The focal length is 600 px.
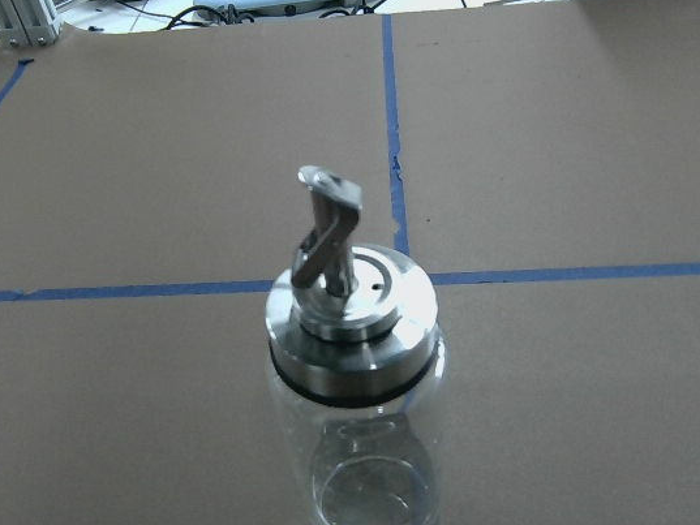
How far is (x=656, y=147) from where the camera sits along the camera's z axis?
48.4 centimetres

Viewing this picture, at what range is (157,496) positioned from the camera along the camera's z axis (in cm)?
30.9

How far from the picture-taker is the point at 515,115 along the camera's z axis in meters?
0.528

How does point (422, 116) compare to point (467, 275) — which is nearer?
point (467, 275)

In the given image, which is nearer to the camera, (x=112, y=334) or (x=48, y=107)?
(x=112, y=334)

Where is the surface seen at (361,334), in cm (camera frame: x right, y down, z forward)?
(0.3, 2.0, 16.5)

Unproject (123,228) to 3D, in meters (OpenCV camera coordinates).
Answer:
(-0.174, -0.026, 0.456)

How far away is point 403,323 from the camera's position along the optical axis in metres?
0.169

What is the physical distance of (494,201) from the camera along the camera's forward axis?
1.484 feet

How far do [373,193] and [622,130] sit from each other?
215 millimetres

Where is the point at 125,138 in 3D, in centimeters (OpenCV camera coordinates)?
(-20.4, -11.3, 54.1)

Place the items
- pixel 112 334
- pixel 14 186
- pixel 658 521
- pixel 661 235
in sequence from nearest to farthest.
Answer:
pixel 658 521, pixel 112 334, pixel 661 235, pixel 14 186

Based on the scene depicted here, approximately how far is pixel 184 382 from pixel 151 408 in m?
0.023

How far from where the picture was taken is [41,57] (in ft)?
2.164

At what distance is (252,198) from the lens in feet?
1.548

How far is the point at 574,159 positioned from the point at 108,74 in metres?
0.467

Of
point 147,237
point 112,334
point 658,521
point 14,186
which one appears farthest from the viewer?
point 14,186

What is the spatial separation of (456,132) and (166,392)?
319 millimetres

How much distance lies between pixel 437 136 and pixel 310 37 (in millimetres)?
228

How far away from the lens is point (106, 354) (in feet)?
1.228

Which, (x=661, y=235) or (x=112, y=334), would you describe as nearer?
(x=112, y=334)

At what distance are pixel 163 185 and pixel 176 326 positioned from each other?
153mm

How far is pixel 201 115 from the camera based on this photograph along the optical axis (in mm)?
561
